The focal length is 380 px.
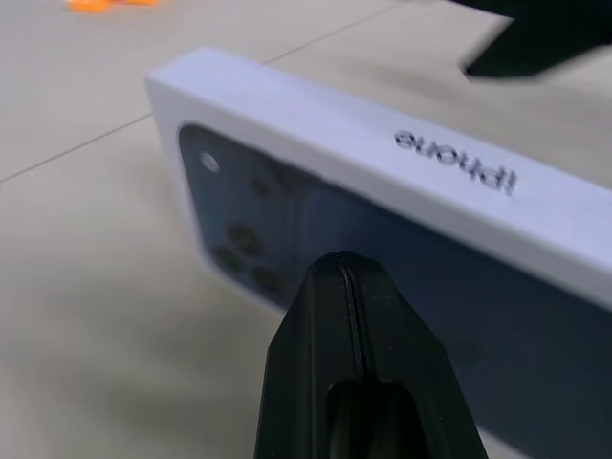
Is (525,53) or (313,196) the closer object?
(313,196)

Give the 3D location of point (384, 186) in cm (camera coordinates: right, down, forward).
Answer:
(1.7, -0.9, 8.0)

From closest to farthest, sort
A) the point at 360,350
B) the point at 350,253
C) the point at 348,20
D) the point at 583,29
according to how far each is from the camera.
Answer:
the point at 360,350, the point at 350,253, the point at 583,29, the point at 348,20

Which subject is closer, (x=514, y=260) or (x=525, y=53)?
(x=514, y=260)

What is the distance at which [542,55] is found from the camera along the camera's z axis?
124mm

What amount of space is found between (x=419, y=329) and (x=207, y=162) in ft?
0.24

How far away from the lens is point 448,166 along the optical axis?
0.08 meters

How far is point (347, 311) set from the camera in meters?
0.07

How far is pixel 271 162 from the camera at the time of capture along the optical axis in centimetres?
9.4

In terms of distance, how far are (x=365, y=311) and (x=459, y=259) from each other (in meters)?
0.03

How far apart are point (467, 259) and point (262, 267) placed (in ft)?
0.22

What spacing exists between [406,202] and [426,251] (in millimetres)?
12

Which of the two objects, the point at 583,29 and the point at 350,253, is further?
the point at 583,29

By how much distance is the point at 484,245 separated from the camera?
0.07 meters

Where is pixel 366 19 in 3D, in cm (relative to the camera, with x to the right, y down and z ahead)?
(6.7, -23.5, 41.3)

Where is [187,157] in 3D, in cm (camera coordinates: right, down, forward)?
(-3.5, -2.2, 11.2)

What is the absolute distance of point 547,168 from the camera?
3.16 inches

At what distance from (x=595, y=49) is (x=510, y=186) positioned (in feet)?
0.26

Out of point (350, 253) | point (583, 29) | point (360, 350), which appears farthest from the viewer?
point (583, 29)

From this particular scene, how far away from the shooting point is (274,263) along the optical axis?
0.12 m

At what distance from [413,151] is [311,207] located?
28mm

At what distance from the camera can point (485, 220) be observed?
7.3 cm

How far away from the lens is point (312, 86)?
3.87 inches
